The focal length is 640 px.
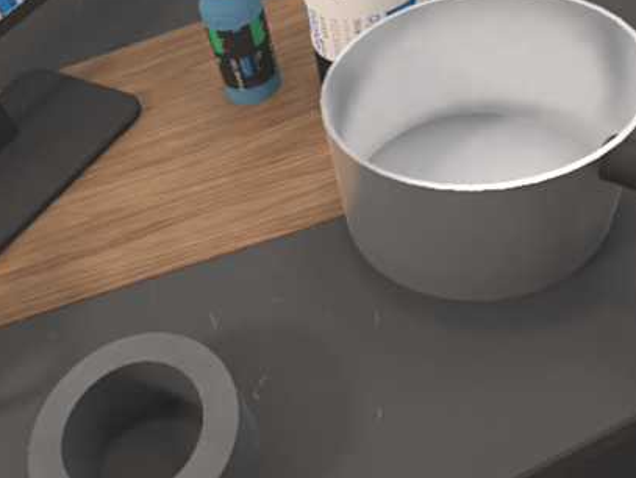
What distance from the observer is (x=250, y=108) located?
539mm

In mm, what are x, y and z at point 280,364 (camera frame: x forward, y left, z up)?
(376, 22, -75)

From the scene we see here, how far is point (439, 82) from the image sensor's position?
0.461 meters

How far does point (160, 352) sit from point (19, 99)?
1.252ft

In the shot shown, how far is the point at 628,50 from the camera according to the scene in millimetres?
367

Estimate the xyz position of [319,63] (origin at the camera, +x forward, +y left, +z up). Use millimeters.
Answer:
(511, 0, 136)

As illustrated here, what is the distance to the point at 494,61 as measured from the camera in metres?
0.447

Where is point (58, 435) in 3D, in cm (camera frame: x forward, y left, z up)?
(31.4, 13.3, -10.1)

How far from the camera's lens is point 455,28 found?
0.433 meters

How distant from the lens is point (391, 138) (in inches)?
18.81

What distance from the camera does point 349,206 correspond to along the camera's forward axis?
1.284 feet

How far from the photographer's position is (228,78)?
1.736 ft

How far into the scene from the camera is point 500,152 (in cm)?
45.1
